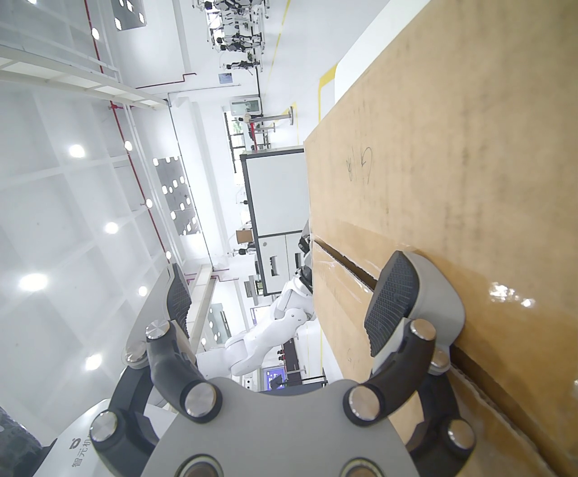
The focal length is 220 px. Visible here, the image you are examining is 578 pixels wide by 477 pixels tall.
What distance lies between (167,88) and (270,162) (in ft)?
19.54

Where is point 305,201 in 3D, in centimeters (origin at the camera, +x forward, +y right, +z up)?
(100.6, 8.4, 17.3)

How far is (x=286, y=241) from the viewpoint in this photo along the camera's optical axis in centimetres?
108.2

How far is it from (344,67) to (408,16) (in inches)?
10.50

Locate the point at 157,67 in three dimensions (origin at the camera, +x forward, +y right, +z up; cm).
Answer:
(481.0, -301.1, 403.5)

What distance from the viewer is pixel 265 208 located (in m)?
0.99

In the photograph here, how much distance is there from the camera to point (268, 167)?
92.2cm

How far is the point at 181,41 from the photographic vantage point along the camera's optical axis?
4556 millimetres

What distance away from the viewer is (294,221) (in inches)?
41.06

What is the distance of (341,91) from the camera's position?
22.71 inches

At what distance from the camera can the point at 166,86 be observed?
4.99m

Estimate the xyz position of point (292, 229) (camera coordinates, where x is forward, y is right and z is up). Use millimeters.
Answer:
(1060, 24, 50)

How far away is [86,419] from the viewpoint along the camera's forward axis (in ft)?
1.21

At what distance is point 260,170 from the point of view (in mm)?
920

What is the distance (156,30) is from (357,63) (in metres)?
6.57
